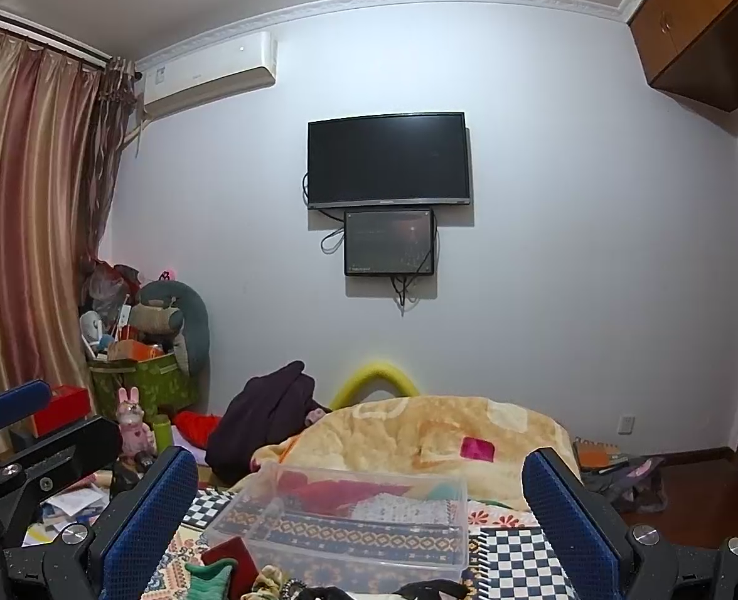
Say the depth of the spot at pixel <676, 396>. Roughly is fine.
5 feet.
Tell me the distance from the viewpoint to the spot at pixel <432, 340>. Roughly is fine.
6 feet.
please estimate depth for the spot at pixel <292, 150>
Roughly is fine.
6 feet.
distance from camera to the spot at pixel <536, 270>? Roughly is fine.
5 feet.
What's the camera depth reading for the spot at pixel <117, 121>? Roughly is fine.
6 feet.
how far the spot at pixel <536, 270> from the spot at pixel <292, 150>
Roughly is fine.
4 feet.
